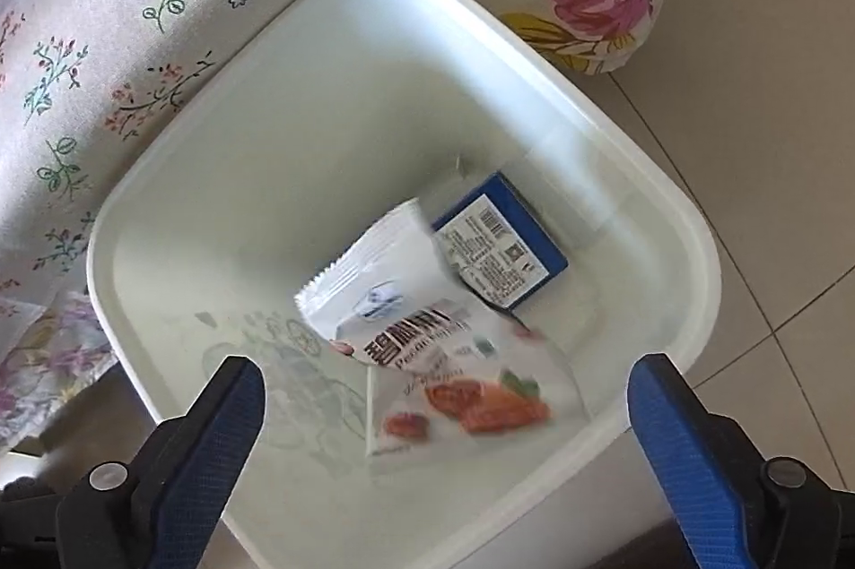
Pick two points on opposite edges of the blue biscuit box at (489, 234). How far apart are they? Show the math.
Real size ~ 9.3 cm
Edge pixels: (460, 198), (535, 292)
Size in the image = sqrt((535 - 460)**2 + (292 - 198)**2) = 120 px
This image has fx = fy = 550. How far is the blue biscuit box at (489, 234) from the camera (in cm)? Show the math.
Distance from the camera = focal length * real size / size in the image = 550 * 9.3 / 120 = 42.6 cm
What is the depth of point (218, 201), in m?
0.287
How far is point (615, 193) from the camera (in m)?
0.215
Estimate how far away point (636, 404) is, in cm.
10.6
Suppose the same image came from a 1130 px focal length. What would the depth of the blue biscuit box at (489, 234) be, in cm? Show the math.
Distance from the camera = focal length * real size / size in the image = 1130 * 9.3 / 120 = 87.6 cm
